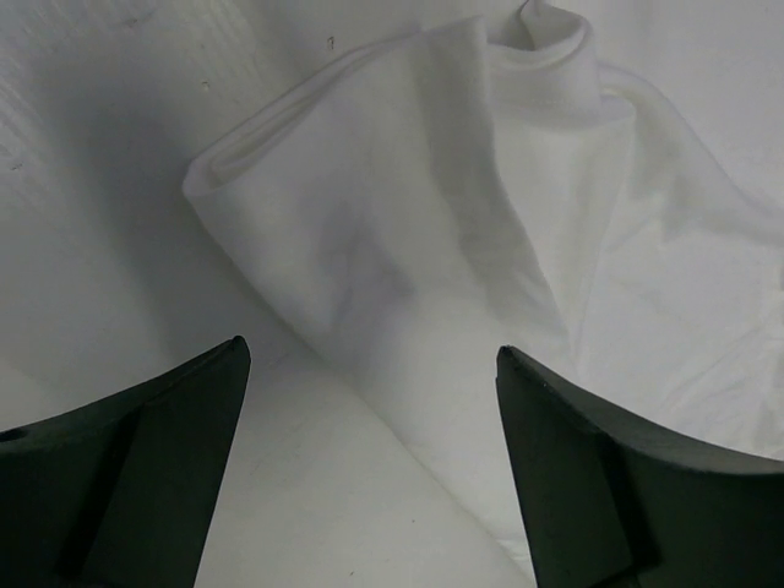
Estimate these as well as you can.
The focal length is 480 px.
Query: do i go right to grab the white cloth at (453, 196)? (yes/no)
Result: yes
Query: how far forward along the approach axis is the white cloth at (453, 196) relative to the finger tips
Result: around 69 mm
